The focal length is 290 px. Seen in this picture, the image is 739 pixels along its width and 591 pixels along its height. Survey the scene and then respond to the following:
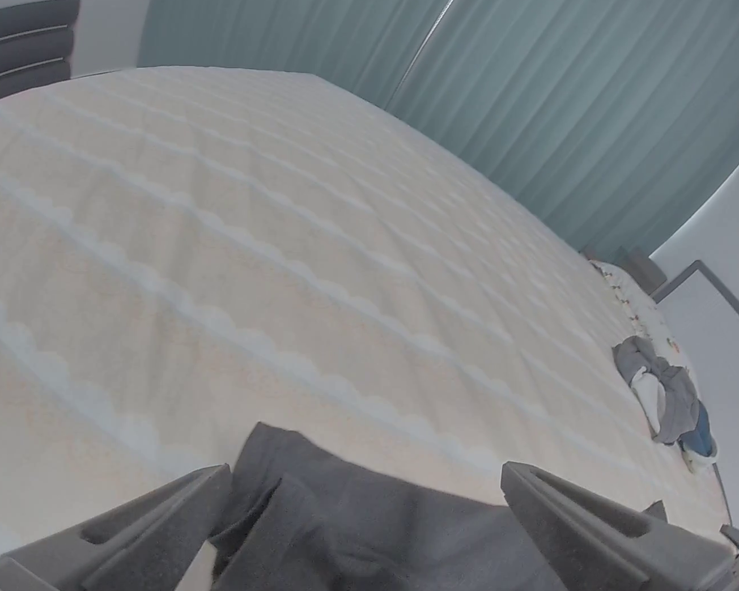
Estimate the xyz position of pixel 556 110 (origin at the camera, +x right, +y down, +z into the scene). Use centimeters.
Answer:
(90.1, -91.9, 116.7)

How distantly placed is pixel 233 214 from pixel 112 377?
0.520ft

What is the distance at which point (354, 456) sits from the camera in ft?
0.471

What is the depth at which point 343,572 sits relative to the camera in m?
0.090

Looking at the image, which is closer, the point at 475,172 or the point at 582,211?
the point at 475,172

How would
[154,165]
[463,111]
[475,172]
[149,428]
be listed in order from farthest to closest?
1. [463,111]
2. [475,172]
3. [154,165]
4. [149,428]

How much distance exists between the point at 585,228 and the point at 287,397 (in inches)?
74.87

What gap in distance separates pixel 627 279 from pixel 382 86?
1447mm

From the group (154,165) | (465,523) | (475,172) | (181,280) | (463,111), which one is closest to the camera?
(465,523)

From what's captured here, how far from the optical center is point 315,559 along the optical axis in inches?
3.59

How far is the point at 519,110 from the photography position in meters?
1.216

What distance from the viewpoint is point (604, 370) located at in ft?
1.338

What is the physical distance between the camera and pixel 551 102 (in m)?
1.155

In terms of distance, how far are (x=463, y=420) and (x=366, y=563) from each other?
4.95 inches

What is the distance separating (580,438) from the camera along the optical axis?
0.253m

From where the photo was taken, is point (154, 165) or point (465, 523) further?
point (154, 165)

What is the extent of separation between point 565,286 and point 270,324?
0.672 m

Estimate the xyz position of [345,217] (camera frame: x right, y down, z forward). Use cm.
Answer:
(-2.5, -8.2, 30.6)

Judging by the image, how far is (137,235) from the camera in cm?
16.7

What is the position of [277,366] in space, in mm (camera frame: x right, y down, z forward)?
(-52, 40, 158)

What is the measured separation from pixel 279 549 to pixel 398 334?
165 millimetres

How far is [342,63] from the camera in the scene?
1.243 metres

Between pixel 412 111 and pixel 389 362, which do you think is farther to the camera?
pixel 412 111
